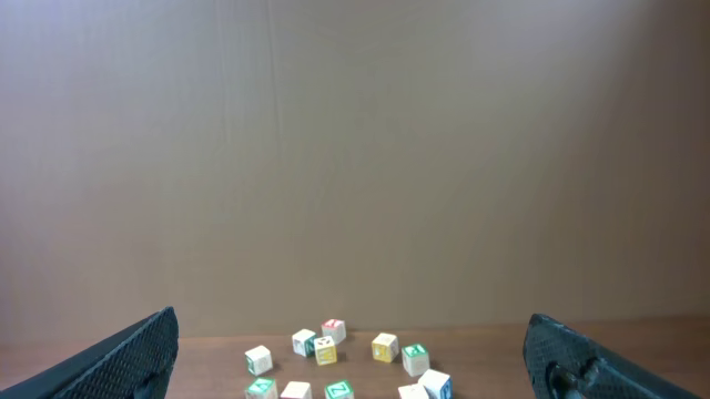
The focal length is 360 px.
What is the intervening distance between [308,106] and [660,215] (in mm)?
595

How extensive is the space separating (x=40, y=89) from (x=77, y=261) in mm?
341

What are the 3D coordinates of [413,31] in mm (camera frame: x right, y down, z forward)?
(99, -268, 575)

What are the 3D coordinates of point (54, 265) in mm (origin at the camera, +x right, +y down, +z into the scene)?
(-611, 139, 733)

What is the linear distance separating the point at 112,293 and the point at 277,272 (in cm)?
35.7

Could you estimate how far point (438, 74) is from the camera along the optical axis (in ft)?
1.906

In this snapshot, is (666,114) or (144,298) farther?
(144,298)

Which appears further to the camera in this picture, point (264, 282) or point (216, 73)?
point (264, 282)

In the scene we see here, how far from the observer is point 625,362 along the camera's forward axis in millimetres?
67

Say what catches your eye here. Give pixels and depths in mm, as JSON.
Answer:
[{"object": "loose cubes", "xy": [385, 348], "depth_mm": 543}]

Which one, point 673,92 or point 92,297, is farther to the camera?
point 92,297

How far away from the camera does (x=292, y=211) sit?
649 millimetres

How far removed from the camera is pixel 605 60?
1.786 ft

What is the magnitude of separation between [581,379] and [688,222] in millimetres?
685

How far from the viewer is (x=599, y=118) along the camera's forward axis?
558 mm

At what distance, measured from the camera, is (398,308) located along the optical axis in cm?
64.5

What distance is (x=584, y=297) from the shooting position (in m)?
0.597

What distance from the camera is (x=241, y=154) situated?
64.7 centimetres
